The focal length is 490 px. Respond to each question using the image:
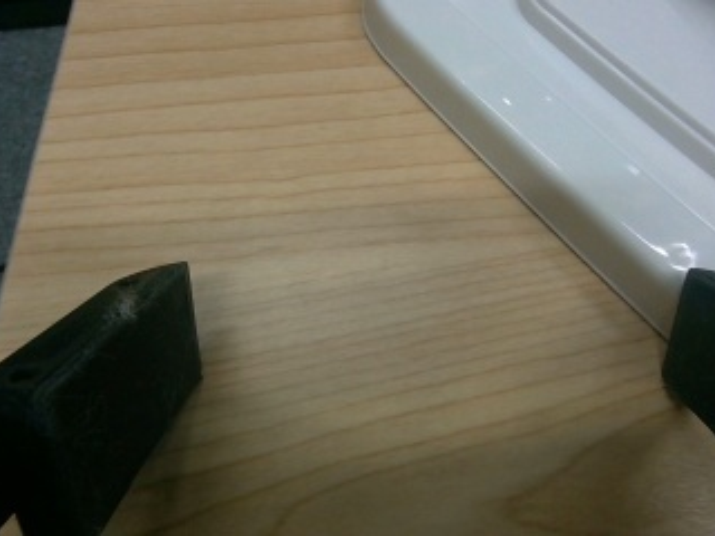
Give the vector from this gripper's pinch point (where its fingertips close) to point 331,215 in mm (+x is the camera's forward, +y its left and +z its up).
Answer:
(1, 23, 19)

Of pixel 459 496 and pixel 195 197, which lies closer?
pixel 459 496

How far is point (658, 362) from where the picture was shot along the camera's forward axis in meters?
0.095

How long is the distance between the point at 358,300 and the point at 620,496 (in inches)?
2.43

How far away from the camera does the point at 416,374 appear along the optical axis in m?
0.096

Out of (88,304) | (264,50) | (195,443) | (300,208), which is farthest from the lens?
(264,50)

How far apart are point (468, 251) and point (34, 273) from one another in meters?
0.096

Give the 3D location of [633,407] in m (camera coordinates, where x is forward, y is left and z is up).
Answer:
(0.091, -0.054, -0.027)

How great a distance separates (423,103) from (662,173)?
58 millimetres

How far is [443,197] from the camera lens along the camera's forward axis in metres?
0.114

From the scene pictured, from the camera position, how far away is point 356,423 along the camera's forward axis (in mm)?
93

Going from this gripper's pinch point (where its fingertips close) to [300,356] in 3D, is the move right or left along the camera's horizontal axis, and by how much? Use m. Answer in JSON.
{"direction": "left", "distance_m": 0.028}

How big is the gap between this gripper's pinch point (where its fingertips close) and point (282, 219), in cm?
3.8

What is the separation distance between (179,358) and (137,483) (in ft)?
0.096

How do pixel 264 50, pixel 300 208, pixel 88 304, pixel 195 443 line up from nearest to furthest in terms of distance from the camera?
pixel 88 304, pixel 195 443, pixel 300 208, pixel 264 50

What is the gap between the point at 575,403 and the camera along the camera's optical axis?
0.092m

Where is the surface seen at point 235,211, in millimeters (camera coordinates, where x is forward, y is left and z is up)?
(114, 28, 13)

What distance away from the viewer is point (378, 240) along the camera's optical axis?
0.110 m

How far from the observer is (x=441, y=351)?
9.8 centimetres

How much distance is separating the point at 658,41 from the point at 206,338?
0.432 feet

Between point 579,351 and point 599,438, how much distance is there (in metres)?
0.017

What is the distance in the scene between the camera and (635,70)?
111mm

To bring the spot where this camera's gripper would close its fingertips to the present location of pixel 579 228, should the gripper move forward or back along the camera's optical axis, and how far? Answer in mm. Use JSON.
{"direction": "back", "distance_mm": 18}

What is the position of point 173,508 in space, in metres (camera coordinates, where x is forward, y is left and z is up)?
(0.088, 0.033, -0.043)

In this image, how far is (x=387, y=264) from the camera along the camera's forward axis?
10.7cm

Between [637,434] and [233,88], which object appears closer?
[637,434]

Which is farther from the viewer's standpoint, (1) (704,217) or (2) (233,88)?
(2) (233,88)
